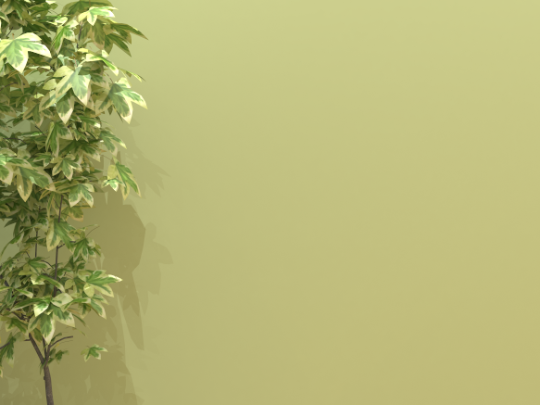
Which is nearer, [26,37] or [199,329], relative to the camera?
[26,37]

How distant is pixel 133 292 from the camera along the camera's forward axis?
259 centimetres

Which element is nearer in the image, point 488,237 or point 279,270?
point 279,270

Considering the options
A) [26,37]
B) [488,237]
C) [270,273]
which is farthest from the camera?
[488,237]

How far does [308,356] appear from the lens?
2783 mm

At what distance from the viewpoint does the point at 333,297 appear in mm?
2777

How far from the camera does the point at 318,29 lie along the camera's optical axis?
2631 millimetres

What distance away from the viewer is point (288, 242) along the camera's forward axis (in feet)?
8.88

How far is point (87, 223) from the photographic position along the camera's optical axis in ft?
8.25

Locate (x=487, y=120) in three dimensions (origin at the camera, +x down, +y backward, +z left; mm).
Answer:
(-275, -2837, -725)

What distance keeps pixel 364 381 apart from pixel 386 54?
1104 millimetres

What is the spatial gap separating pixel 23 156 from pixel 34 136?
0.14m

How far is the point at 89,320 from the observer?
8.39 feet

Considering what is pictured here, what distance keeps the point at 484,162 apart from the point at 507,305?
518mm

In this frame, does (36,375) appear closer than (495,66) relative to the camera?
Yes

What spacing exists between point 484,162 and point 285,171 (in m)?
0.70

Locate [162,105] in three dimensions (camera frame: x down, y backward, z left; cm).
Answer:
(-30, -253, 33)

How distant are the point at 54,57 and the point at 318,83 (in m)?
0.96

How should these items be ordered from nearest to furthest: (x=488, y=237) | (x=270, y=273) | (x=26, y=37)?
(x=26, y=37)
(x=270, y=273)
(x=488, y=237)

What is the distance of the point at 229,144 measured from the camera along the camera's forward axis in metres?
2.60

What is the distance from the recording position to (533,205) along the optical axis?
2930 mm

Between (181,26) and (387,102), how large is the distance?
2.36 feet

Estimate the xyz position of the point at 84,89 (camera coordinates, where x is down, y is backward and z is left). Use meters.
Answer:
(-0.26, -1.87, 0.43)
